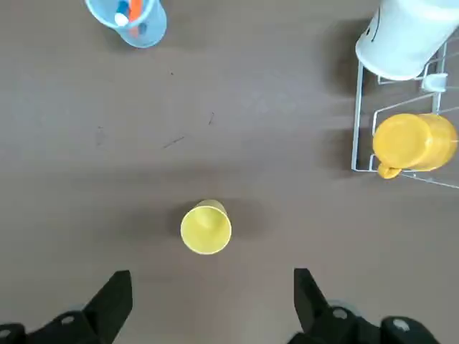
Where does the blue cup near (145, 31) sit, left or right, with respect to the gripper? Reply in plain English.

Horizontally, the blue cup near (145, 31) is offset from the gripper to the left.

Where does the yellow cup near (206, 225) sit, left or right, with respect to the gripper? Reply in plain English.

Horizontally, the yellow cup near (206, 225) is offset from the gripper to the left.

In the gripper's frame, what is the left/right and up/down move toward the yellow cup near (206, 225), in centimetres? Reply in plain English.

The alignment correction needed for the yellow cup near (206, 225) in the end effector's frame is 3.1cm to the left and 6.1cm down.

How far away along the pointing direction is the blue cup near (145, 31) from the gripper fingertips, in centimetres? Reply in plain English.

In the gripper's forward direction, the gap from the tips to the blue cup near (145, 31) measures 27.3cm.

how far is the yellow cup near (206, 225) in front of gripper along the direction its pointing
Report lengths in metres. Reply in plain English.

Counting only the direction the gripper points, the yellow cup near (206, 225) is ahead of the jaw tips by 0.280m.

